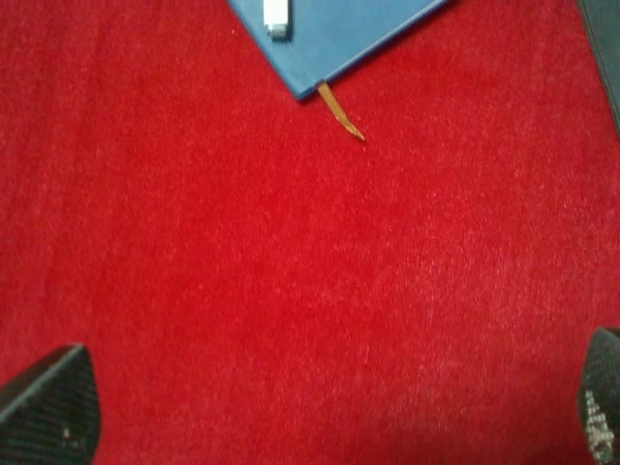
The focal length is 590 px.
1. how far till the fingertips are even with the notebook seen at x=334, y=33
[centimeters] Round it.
Looks like 28 cm.
